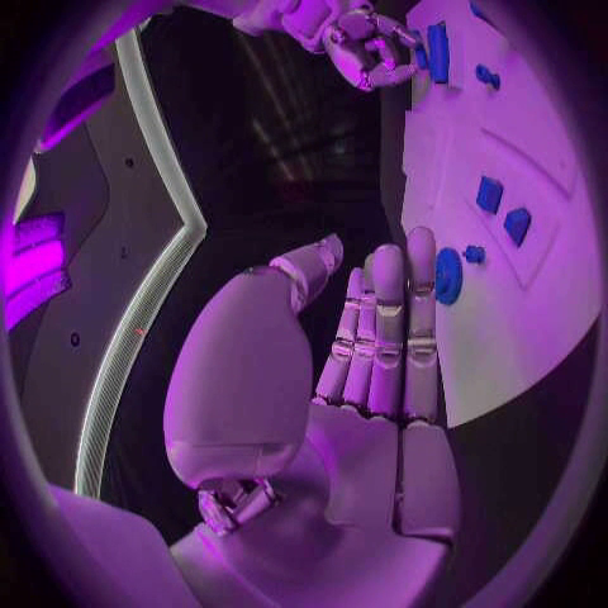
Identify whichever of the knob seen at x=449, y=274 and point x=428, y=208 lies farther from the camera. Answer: The more distant is point x=428, y=208.
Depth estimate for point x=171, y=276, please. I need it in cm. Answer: It's 149.2 centimetres away.
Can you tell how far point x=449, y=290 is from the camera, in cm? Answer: That's 17.1 centimetres.
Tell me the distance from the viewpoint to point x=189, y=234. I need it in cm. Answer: Depth: 162.5 centimetres.
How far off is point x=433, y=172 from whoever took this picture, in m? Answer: The depth is 0.186 metres.
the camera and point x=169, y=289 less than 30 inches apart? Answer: No
